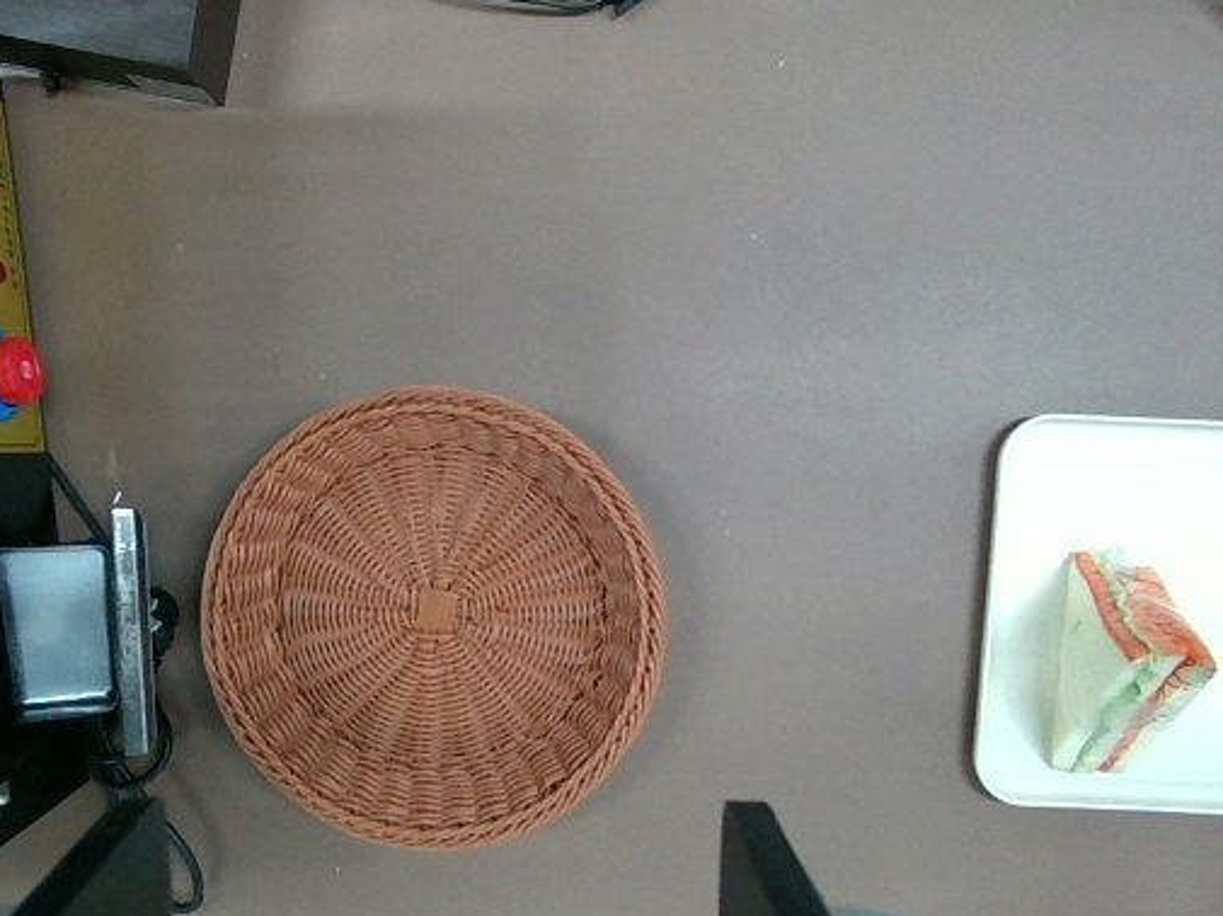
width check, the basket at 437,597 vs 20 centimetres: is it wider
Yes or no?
Yes.
